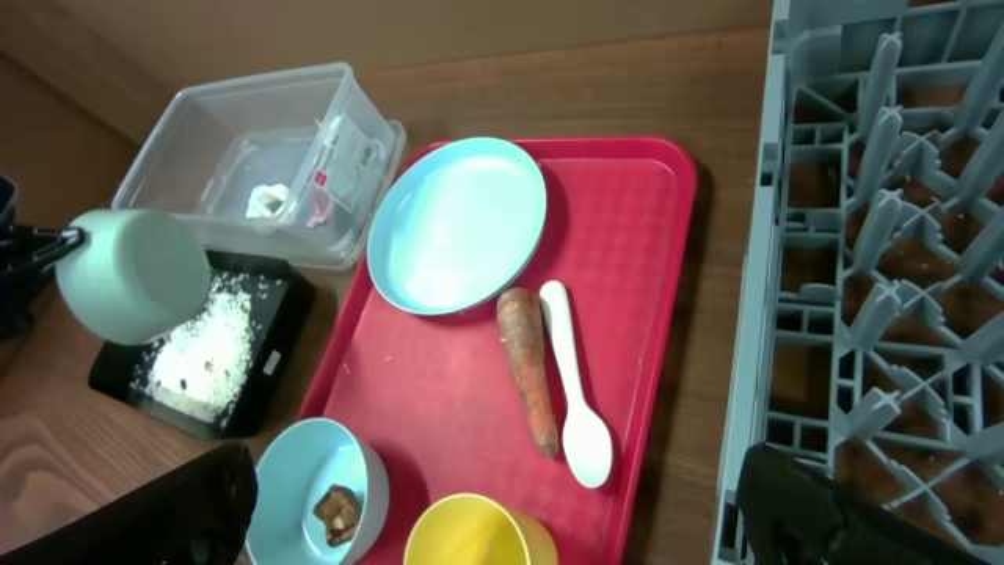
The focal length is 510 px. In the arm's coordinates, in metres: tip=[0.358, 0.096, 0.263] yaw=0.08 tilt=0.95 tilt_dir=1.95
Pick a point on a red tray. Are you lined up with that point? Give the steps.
Red tray: at (413, 383)
Going straight down, the gripper lands at: (664, 517)
Gap right in the image ≈ -0.194 m
Gap up in the image ≈ 0.107 m
Image right, in the arm's axes = (cos(yaw), sin(yaw)) = (cos(0.08), sin(0.08)) = (0.997, 0.080)
Image up, in the arm's axes = (-sin(yaw), cos(yaw)) = (-0.080, 0.997)
Move = gap right × image right + gap up × image up = -0.194 × (0.997, 0.080) + 0.107 × (-0.080, 0.997) = (-0.202, 0.091) m
Target = tip + move = (0.358, 0.096) + (-0.202, 0.091) = (0.156, 0.187) m
Length of the move = √((-0.202)² + 0.091²) = 0.222 m
Lined up (within 0.02 m)? 0.222 ≥ 0.02, so no
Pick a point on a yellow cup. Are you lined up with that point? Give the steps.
Yellow cup: at (468, 531)
Going straight down, the gripper lands at: (664, 517)
Gap right in the image ≈ -0.112 m
Gap up in the image ≈ -0.008 m
Image right, in the arm's axes = (cos(yaw), sin(yaw)) = (cos(0.08), sin(0.08)) = (0.997, 0.080)
Image up, in the arm's axes = (-sin(yaw), cos(yaw)) = (-0.080, 0.997)
Move = gap right × image right + gap up × image up = -0.112 × (0.997, 0.080) + (-0.008) × (-0.080, 0.997) = (-0.111, -0.017) m
Target = tip + move = (0.358, 0.096) + (-0.111, -0.017) = (0.247, 0.079) m
Length of the move = √((-0.111)² + (-0.017)²) = 0.112 m
Lined up (within 0.02 m)? 0.112 ≥ 0.02, so no
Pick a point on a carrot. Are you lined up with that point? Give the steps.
Carrot: at (518, 311)
Going straight down, the gripper lands at: (664, 517)
Gap right in the image ≈ -0.084 m
Gap up in the image ≈ 0.142 m
Image right, in the arm's axes = (cos(yaw), sin(yaw)) = (cos(0.08), sin(0.08)) = (0.997, 0.080)
Image up, in the arm's axes = (-sin(yaw), cos(yaw)) = (-0.080, 0.997)
Move = gap right × image right + gap up × image up = -0.084 × (0.997, 0.080) + 0.142 × (-0.080, 0.997) = (-0.095, 0.135) m
Target = tip + move = (0.358, 0.096) + (-0.095, 0.135) = (0.263, 0.231) m
Length of the move = √((-0.095)² + 0.135²) = 0.165 m
Lined up (within 0.02 m)? 0.165 ≥ 0.02, so no
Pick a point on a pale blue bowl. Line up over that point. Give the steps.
Pale blue bowl: at (316, 457)
Going straight down, the gripper lands at: (664, 517)
Gap right in the image ≈ -0.273 m
Gap up in the image ≈ 0.047 m
Image right, in the arm's axes = (cos(yaw), sin(yaw)) = (cos(0.08), sin(0.08)) = (0.997, 0.080)
Image up, in the arm's axes = (-sin(yaw), cos(yaw)) = (-0.080, 0.997)
Move = gap right × image right + gap up × image up = -0.273 × (0.997, 0.080) + 0.047 × (-0.080, 0.997) = (-0.276, 0.025) m
Target = tip + move = (0.358, 0.096) + (-0.276, 0.025) = (0.082, 0.121) m
Length of the move = √((-0.276)² + 0.025²) = 0.277 m
Lined up to begin with (within 0.02 m)? 0.277 ≥ 0.02, so no
